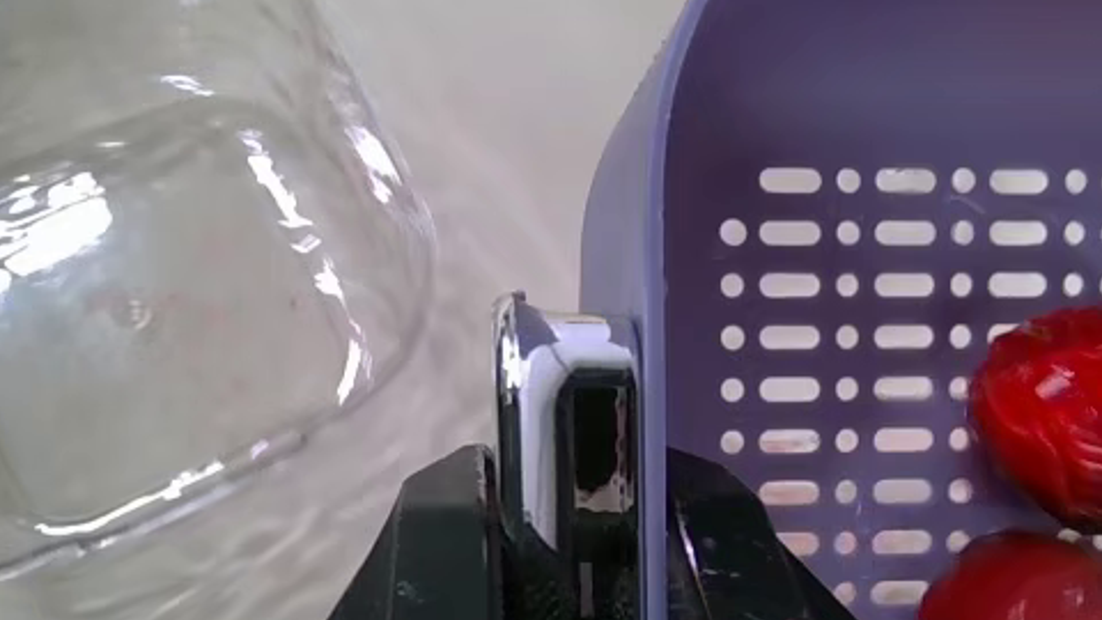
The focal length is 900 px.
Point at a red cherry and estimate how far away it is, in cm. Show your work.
Position in the image: (1087, 398)
Endpoints: (1088, 308), (1088, 527)
Size in pixels = 527 - 308 = 219 px
Physical size ≈ 3.1 cm
Distance from the camera = focal length * physical size / size in pixels = 900 * 3.1 / 219 = 12.7 cm
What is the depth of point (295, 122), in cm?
29.1
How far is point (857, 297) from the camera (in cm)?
13.1
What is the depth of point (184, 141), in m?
0.288
